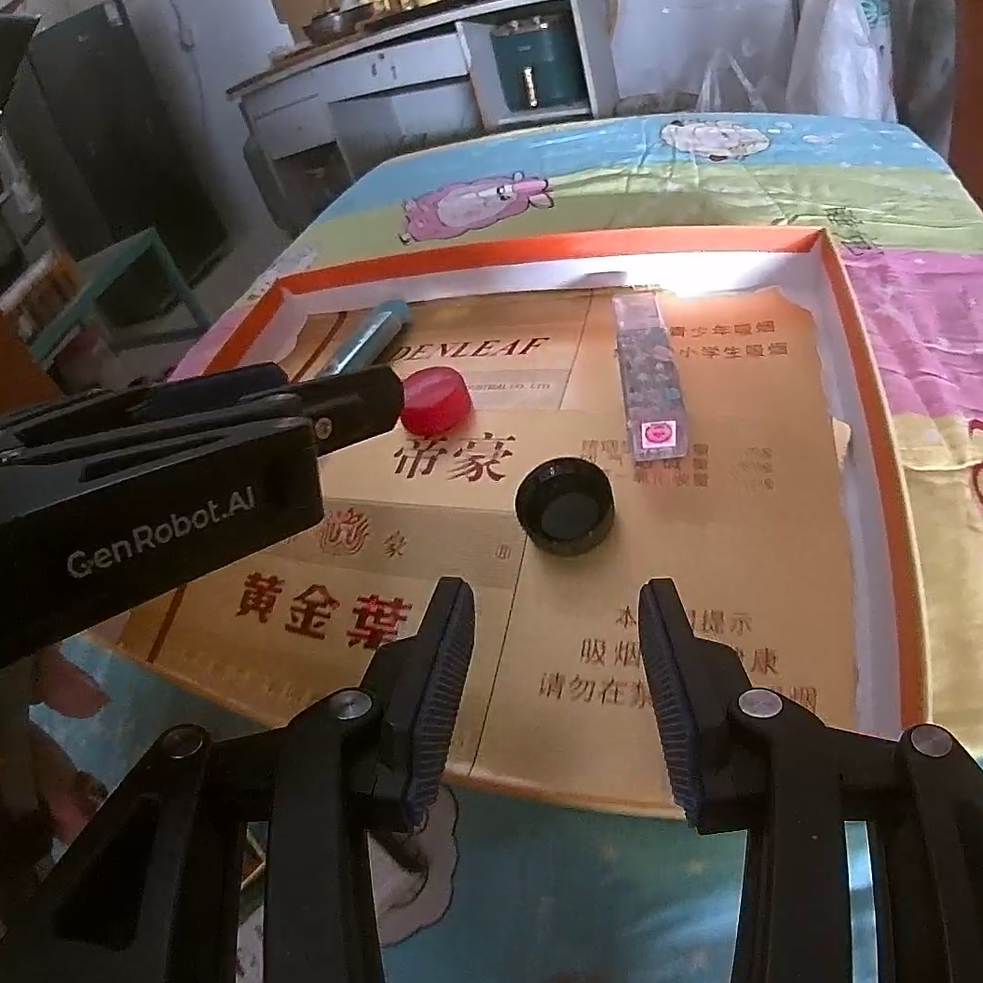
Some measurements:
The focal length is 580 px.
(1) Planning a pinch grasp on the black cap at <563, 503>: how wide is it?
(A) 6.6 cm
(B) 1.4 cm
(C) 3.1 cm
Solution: C
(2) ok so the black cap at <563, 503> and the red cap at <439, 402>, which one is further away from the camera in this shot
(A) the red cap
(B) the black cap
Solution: A
